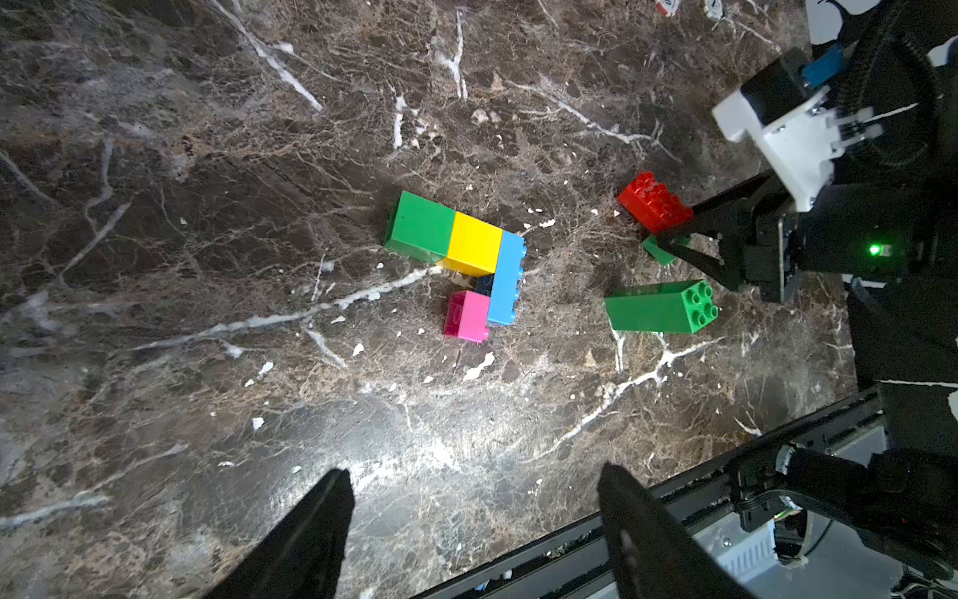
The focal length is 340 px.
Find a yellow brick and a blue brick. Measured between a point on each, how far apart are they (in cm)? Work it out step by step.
Yellow brick: pixel (475, 243), depth ≈ 23.6 cm
Blue brick: pixel (507, 278), depth ≈ 24.4 cm
Difference in the image plane ≈ 3.3 cm
Depth difference = 24.4 - 23.6 = 0.8 cm
Distance = sqrt(difference in the image plane^2 + depth difference^2) = sqrt(3.3^2 + 0.8^2) = 3.4 cm
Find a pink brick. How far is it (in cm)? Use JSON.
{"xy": [470, 315], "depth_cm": 23.1}
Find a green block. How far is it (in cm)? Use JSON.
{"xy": [659, 305], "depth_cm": 27.0}
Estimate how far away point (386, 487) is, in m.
0.230
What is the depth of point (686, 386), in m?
0.360
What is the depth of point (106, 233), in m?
0.183
